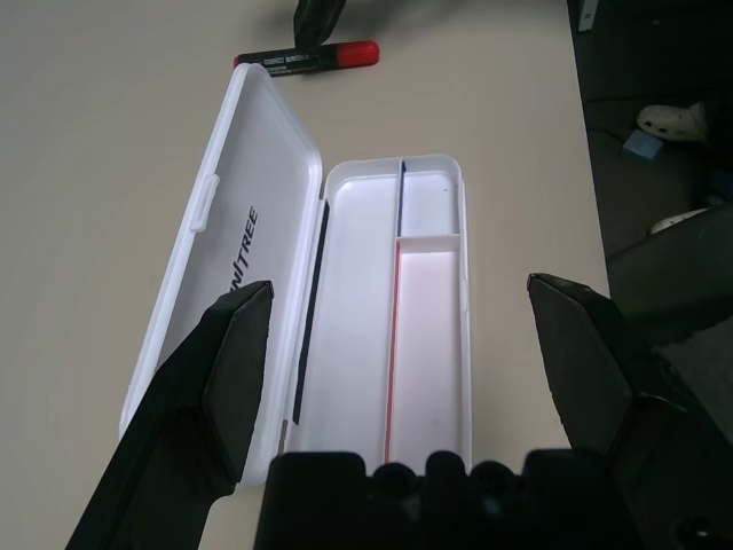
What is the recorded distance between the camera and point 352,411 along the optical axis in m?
0.22

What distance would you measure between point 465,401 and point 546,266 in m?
0.09

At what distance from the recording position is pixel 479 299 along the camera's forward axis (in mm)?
242

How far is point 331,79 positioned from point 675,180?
1.07 metres

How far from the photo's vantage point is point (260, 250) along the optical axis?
0.740 feet

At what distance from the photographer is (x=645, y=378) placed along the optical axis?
0.247 ft

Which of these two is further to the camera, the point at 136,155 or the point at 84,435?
the point at 136,155

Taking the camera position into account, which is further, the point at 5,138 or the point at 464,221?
the point at 5,138

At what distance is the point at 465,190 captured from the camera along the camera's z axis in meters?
0.28

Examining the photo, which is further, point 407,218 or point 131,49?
point 131,49

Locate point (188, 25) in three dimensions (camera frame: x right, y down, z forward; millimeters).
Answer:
(-173, -241, 433)

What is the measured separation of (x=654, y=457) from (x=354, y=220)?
0.723 feet

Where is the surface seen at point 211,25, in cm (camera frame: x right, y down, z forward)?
(-14.8, -23.7, 42.6)

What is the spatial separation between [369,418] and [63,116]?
384mm

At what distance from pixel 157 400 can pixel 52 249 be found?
1.009 feet

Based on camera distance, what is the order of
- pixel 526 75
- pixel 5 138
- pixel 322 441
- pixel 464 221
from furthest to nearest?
1. pixel 5 138
2. pixel 526 75
3. pixel 464 221
4. pixel 322 441

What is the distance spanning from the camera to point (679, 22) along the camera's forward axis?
1.33 meters

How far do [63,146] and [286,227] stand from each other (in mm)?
256

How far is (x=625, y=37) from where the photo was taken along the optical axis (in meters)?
1.35

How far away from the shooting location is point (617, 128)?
119.6 cm

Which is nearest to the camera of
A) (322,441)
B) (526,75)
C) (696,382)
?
(322,441)

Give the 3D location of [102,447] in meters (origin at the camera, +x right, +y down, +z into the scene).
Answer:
(-0.141, 0.092, 0.238)

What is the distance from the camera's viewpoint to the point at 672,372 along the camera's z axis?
7.7 centimetres
